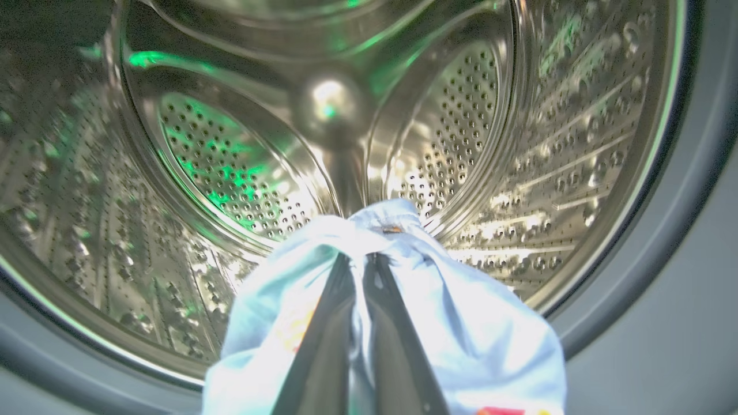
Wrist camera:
What's the range from the camera to the point at (x=93, y=384) (metres)? Tell me briefly.
It's roughly 0.127 m from the lens.

Give the depth of the point at (x=57, y=365) relative to the camera. Answer in metres. Tell me briefly.
It's roughly 0.120 m from the lens.

